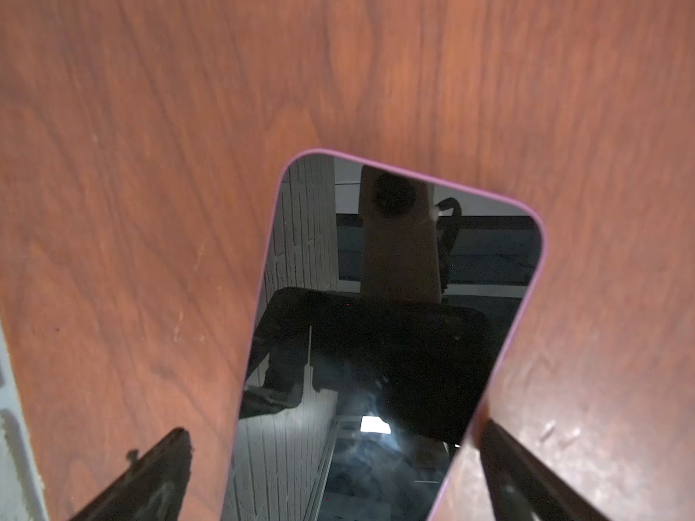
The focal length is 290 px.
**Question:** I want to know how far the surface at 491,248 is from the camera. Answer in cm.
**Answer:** 8.7 cm

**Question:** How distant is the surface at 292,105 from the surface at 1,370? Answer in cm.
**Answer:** 17.2 cm

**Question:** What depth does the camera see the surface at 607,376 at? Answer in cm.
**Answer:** 9.1 cm

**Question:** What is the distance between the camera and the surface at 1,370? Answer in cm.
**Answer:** 12.7 cm

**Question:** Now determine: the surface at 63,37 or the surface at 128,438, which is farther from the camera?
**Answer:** the surface at 128,438

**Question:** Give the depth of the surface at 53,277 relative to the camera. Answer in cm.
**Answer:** 11.3 cm

